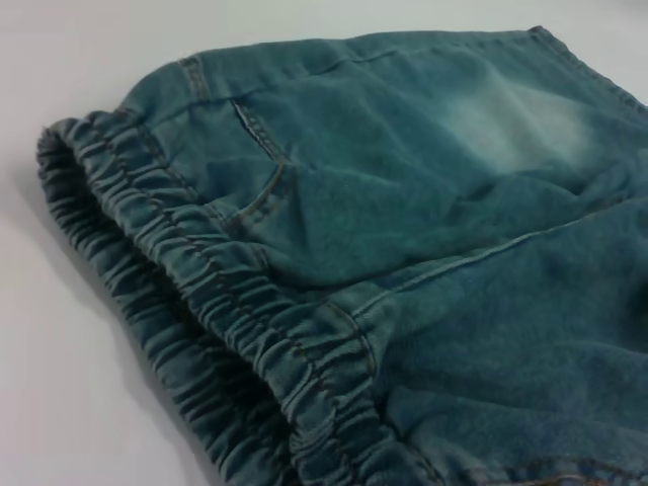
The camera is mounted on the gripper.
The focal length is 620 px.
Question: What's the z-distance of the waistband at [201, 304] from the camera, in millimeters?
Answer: About 246 mm.

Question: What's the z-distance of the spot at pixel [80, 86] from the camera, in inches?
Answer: Approximately 13.2 in.

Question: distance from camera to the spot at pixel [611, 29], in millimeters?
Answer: I'd estimate 686 mm.

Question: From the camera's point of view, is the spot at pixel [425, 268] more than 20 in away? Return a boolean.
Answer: False

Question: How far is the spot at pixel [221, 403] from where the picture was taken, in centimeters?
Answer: About 23.6 cm from the camera.

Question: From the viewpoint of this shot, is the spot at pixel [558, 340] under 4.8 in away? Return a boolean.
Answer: False

